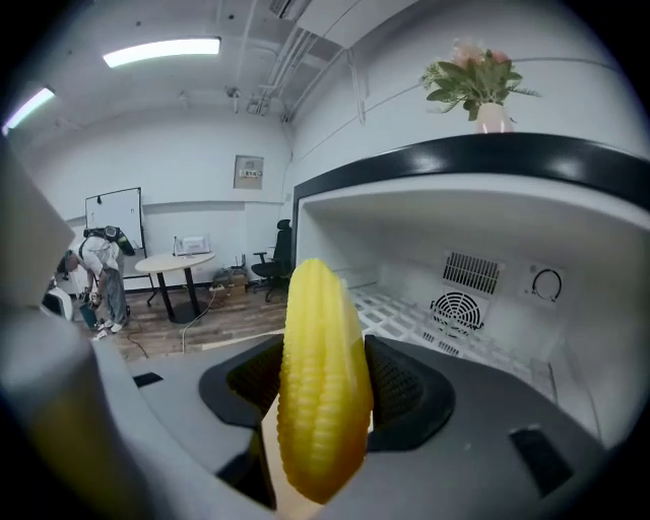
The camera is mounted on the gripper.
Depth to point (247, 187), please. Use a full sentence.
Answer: Seen from the camera, point (247, 187) lies at a depth of 2.22 m.
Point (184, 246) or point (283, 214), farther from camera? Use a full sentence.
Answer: Between point (184, 246) and point (283, 214), the more distant from the lens is point (283, 214).
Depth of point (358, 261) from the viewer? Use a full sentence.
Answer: The range from the camera to point (358, 261) is 0.28 m.
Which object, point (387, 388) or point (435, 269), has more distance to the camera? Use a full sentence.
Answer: Between point (387, 388) and point (435, 269), the object deeper in the scene is point (435, 269).
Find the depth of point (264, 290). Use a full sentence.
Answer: The camera sees point (264, 290) at a depth of 2.46 m.
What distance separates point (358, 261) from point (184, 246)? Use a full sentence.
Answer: Point (184, 246) lies at a distance from point (358, 261) of about 2.17 m.
